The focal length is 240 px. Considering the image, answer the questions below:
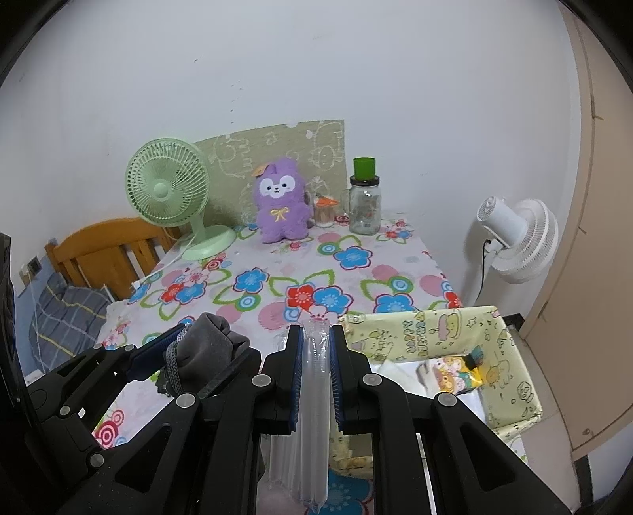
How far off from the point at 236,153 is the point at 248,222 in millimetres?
223

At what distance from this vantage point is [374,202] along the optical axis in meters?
0.56

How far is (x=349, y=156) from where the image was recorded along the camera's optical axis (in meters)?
0.62

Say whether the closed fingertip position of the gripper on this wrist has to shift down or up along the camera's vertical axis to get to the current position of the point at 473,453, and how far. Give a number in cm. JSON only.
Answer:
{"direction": "down", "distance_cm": 1.7}

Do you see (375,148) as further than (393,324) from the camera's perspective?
Yes

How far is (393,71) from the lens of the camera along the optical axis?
0.47 m

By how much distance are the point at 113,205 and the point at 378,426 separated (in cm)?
101.6

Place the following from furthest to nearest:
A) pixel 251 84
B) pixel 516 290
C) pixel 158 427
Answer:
pixel 516 290
pixel 251 84
pixel 158 427

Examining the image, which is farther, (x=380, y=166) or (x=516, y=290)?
(x=516, y=290)

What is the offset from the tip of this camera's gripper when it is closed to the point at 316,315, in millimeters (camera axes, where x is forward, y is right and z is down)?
(266, 1, 35)

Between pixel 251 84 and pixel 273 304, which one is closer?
pixel 273 304

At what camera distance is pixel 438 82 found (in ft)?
1.53

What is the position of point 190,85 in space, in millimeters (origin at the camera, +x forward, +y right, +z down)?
(470, -352, -525)

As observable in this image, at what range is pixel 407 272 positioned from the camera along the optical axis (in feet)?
1.52

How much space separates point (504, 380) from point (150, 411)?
0.46 meters

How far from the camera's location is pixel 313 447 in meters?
0.11

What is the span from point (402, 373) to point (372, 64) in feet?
2.30

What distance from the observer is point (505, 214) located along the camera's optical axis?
20.69 inches

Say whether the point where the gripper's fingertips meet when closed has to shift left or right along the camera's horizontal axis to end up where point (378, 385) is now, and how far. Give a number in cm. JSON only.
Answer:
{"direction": "right", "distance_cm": 2.1}

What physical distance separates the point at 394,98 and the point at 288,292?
57.8 cm

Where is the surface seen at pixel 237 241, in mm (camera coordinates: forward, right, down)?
(645, -212, -84)

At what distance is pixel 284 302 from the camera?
0.43 m

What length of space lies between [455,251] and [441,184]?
0.894ft

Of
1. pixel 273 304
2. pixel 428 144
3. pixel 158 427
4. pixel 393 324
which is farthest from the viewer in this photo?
pixel 428 144

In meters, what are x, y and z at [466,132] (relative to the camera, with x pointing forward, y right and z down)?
(0.547, 0.463, -0.425)

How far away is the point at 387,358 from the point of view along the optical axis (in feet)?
0.92

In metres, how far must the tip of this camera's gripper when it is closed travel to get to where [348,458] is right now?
0.10
